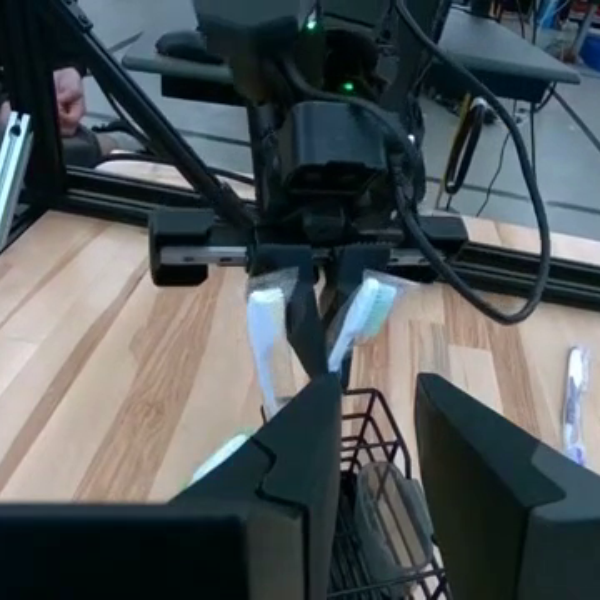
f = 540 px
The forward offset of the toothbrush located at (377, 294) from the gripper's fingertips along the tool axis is 15 cm.
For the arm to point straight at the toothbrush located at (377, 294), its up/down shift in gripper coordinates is 3 cm down.
